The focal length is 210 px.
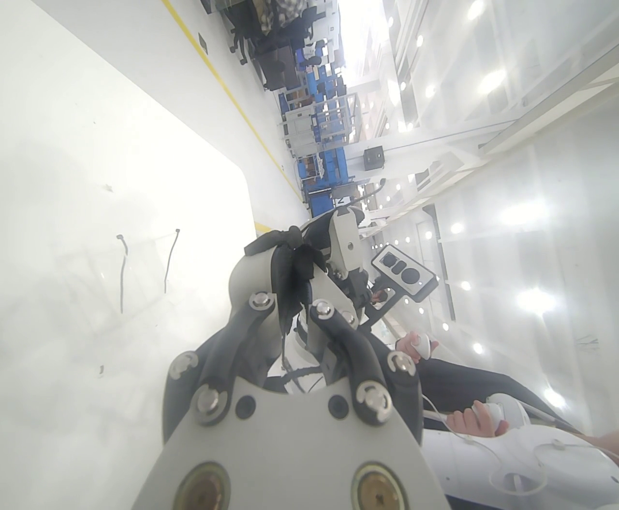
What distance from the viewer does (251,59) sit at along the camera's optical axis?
3.166 m

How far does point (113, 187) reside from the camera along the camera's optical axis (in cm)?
27.6

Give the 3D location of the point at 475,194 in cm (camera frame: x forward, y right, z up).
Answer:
(473.5, 389.8, 129.9)

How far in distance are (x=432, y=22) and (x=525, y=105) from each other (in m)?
2.737

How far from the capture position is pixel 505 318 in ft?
14.519

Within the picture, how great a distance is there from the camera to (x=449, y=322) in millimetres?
5611

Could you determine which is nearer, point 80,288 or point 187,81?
point 80,288

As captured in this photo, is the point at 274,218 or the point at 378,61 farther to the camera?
the point at 378,61

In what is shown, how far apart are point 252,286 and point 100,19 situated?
68.77 inches

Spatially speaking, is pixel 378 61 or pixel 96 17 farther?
pixel 378 61

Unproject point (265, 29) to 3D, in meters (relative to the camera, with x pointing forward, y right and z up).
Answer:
(2.899, -0.437, 3.020)

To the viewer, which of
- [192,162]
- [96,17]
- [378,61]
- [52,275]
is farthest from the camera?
[378,61]

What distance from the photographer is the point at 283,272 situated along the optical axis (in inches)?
4.76

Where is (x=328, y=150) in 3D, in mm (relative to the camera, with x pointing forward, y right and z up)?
(5028, 721, 2397)

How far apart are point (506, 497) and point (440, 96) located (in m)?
6.577

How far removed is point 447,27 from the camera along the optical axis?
4258mm

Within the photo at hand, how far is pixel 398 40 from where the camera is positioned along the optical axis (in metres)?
4.879

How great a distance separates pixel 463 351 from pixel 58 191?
712.3cm

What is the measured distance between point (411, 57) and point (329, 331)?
7204 millimetres

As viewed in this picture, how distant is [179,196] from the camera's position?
0.395 m

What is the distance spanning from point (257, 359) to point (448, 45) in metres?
6.704

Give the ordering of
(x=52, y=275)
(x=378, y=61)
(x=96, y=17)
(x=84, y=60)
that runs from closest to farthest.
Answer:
(x=52, y=275) → (x=84, y=60) → (x=96, y=17) → (x=378, y=61)

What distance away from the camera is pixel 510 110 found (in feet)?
12.321
